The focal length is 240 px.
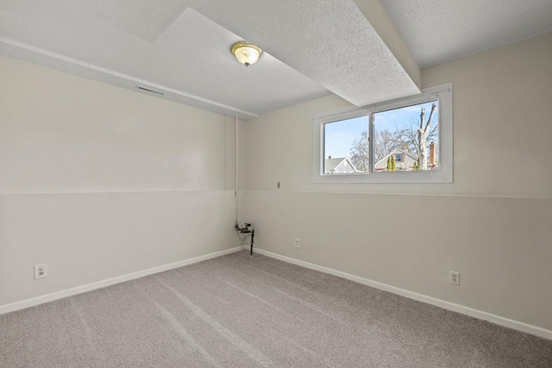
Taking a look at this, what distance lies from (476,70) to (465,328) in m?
2.36

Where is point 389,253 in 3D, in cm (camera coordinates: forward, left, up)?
(277, -131, -81)

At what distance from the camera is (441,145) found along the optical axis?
2.51 metres

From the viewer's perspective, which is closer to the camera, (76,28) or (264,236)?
(76,28)

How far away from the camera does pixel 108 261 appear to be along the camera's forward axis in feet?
9.51

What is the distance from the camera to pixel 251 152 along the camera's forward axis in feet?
14.9

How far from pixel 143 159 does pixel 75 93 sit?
1006mm

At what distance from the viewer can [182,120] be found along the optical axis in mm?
3738

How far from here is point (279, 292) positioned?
2.72 m

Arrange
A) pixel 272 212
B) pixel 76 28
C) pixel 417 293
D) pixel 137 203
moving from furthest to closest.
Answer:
pixel 272 212, pixel 137 203, pixel 417 293, pixel 76 28

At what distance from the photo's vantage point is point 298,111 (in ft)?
12.4

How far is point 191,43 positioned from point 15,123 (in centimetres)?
195

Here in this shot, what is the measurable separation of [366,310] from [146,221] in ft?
9.46

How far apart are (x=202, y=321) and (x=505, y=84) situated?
345 centimetres

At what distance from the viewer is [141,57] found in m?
2.40

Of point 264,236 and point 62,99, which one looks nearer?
point 62,99

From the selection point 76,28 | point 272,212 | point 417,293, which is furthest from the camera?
point 272,212

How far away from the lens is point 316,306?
7.94 ft

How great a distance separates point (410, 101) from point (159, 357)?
3.36 meters

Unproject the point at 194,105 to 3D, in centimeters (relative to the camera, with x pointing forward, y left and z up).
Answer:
(380, 129, 124)

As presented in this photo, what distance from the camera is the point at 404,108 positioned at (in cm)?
284

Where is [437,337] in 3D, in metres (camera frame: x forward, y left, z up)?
(1.93, -1.30, -1.23)
